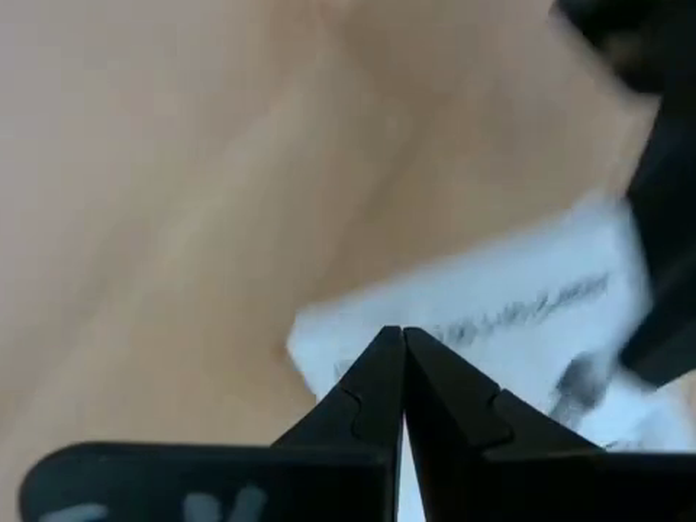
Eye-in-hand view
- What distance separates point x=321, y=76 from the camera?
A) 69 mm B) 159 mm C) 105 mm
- B) 159 mm
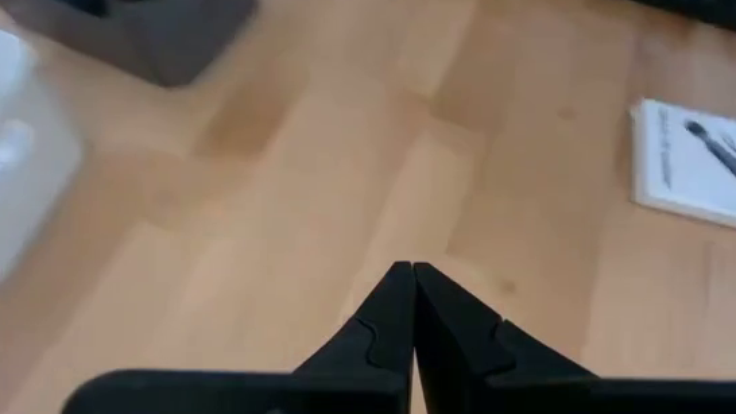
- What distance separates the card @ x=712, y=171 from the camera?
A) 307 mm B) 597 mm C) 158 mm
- A) 307 mm
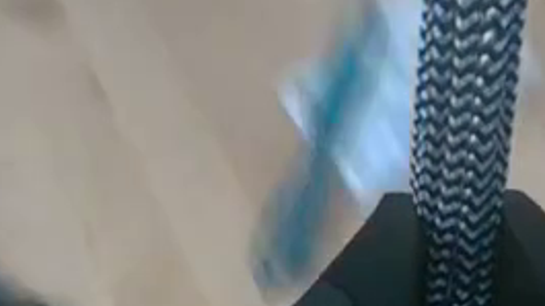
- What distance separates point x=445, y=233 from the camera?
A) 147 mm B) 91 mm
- B) 91 mm
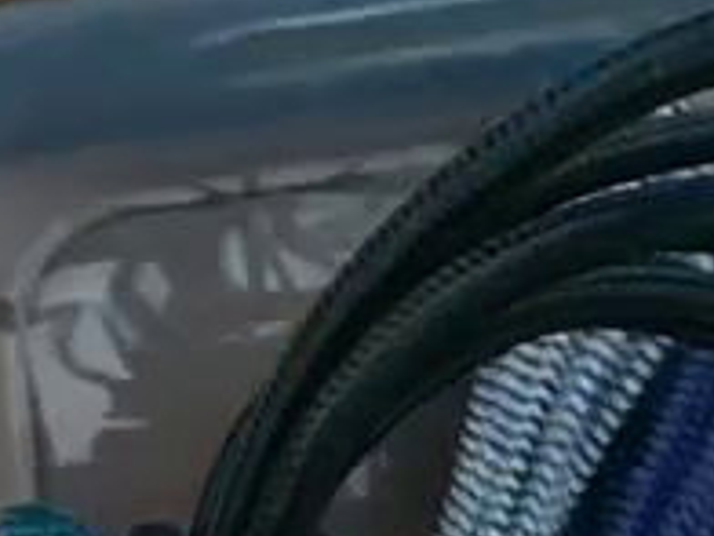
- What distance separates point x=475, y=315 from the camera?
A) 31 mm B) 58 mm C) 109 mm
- C) 109 mm
